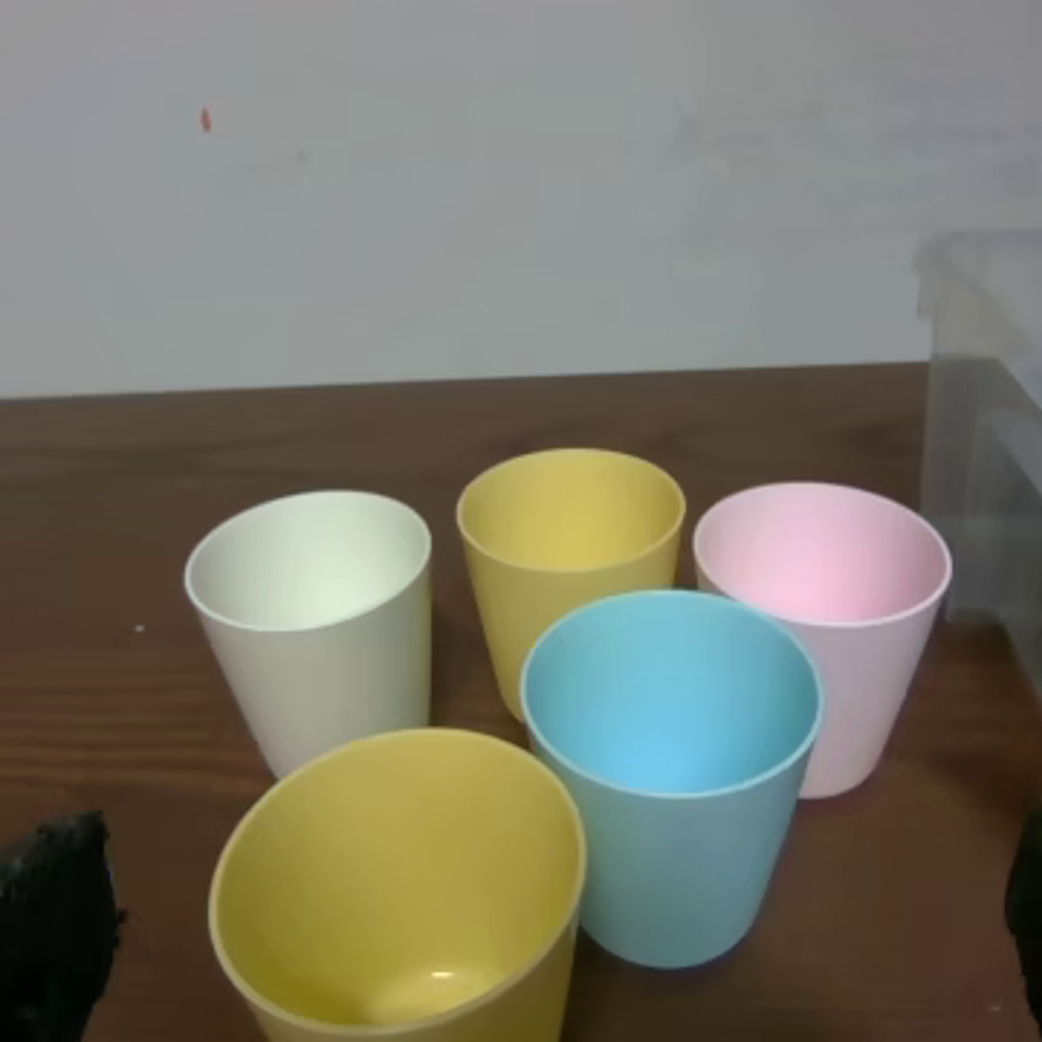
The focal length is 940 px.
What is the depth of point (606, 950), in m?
0.266
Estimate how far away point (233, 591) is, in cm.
31.3
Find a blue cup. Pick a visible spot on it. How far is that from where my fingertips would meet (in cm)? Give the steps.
Where the fingertips would meet: pixel (531, 855), depth: about 9.5 cm
Blue cup: pixel (667, 759), depth: about 29.0 cm
Ahead = object depth - fingertip depth = 29.0 - 9.5 = 19.5 cm
Right of the fingertips: about 4.0 cm
Down from the fingertips: about 3.9 cm
Distance = sqrt(ahead^2 + right^2 + down^2) = sqrt(19.5^2 + 4.0^2 + 3.9^2) = 20.3 cm
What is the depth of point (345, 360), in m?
0.607
